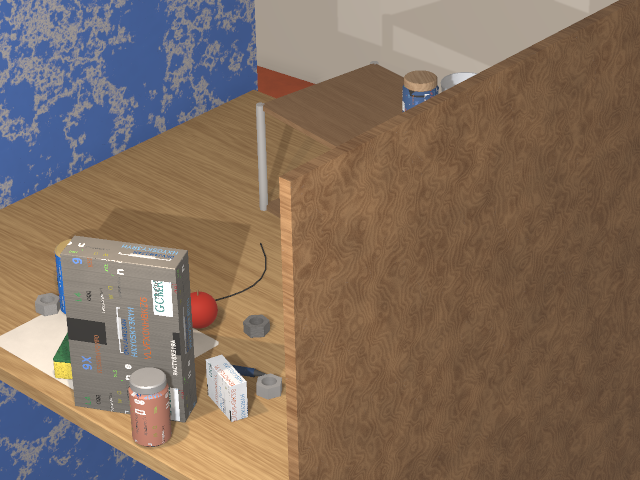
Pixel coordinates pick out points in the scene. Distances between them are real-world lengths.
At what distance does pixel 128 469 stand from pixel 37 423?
331 millimetres

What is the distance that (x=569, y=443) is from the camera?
326.1 centimetres

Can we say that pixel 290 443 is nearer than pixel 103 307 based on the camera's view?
Yes

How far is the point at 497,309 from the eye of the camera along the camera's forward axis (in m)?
2.944

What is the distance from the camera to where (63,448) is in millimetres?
3995

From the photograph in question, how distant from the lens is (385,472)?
286.4cm

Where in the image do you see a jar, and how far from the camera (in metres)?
(149,407), 2.937 metres

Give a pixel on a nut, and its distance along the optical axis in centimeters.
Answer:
[256,326], 323.3 centimeters

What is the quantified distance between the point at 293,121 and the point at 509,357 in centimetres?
67.6

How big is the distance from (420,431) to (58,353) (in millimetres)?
631

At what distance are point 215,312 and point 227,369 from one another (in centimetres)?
22.9

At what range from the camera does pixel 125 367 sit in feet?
9.879

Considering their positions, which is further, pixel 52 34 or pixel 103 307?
pixel 52 34

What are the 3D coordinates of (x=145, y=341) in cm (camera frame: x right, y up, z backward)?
(-26.7, -15.5, -297.5)

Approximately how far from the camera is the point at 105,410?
3066 mm

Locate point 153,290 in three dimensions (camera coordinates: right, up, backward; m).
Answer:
(-0.251, -0.076, -2.923)

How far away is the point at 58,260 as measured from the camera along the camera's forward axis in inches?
128.18

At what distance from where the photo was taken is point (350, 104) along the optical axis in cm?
350.5

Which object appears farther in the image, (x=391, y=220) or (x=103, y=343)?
(x=103, y=343)
